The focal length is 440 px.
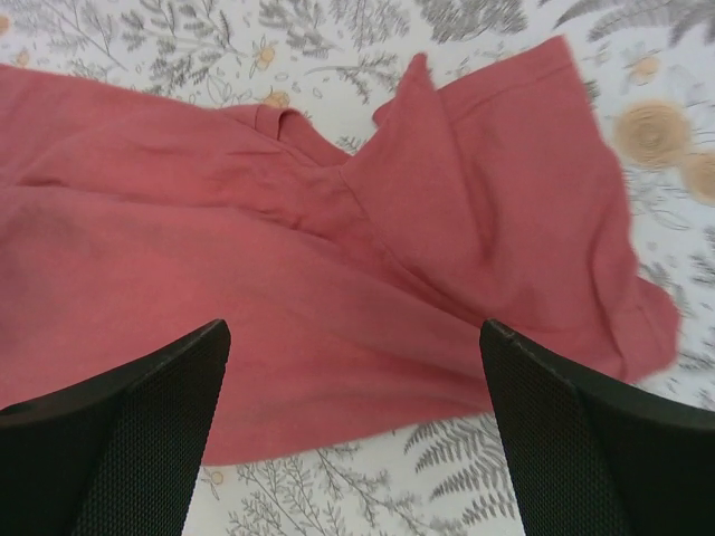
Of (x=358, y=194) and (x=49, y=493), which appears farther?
(x=358, y=194)

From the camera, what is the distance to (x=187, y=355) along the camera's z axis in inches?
4.42

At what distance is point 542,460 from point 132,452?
0.286ft

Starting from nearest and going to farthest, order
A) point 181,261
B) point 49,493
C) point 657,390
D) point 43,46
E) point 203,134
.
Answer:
point 49,493
point 657,390
point 181,261
point 203,134
point 43,46

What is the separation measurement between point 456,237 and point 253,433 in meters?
0.181

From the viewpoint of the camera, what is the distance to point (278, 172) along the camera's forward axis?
29.6 centimetres

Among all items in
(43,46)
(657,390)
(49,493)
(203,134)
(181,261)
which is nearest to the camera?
(49,493)

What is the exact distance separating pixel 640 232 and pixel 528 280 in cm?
7.4

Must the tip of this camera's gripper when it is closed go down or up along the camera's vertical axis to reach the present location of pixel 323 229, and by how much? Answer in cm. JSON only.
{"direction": "up", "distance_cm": 4.7}

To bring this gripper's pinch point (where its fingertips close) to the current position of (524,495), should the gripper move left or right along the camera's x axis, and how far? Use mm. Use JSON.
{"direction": "right", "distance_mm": 43}

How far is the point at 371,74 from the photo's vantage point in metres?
0.294

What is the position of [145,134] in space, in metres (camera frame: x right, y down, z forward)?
(-0.159, -0.104, 0.326)

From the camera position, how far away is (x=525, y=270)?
0.241m

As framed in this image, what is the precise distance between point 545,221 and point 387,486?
182 mm

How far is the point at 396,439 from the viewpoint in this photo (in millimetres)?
267

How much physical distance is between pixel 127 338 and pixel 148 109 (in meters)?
0.170

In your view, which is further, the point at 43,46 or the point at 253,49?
the point at 43,46

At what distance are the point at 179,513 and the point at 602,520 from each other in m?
0.094

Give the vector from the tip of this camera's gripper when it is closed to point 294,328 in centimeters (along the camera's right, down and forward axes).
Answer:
(-4.0, 1.7, 13.6)

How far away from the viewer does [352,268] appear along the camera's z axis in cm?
26.0

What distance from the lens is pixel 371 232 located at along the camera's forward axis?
27.0cm

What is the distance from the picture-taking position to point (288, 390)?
0.932ft

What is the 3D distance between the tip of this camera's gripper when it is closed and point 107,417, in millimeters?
84

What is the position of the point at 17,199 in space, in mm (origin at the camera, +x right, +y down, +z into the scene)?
(-246, -53, 313)

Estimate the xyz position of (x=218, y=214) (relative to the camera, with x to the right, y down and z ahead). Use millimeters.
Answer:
(-89, -37, 279)

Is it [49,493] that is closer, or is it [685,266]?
[49,493]

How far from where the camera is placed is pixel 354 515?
0.268m
